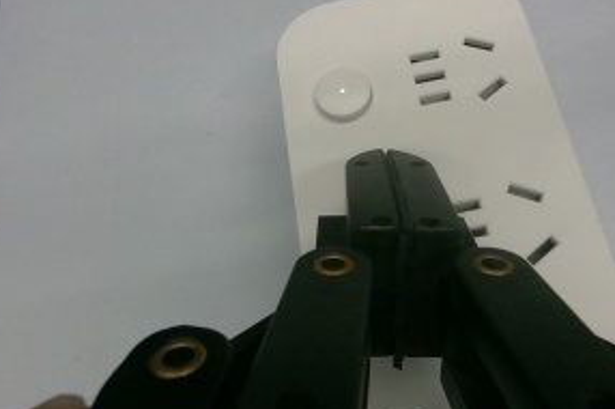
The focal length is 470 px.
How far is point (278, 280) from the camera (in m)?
0.139
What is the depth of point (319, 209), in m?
0.111
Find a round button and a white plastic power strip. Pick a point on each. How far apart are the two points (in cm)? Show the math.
Round button: at (345, 87), depth ≈ 12.1 cm
White plastic power strip: at (413, 74), depth ≈ 12.2 cm
Difference across the image ≈ 1.8 cm
Depth difference = 12.2 - 12.1 = 0.1 cm
Total distance = √(difference across the image² + depth difference²) = √(1.8² + 0.1²) = 1.8 cm
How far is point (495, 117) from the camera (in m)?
0.115
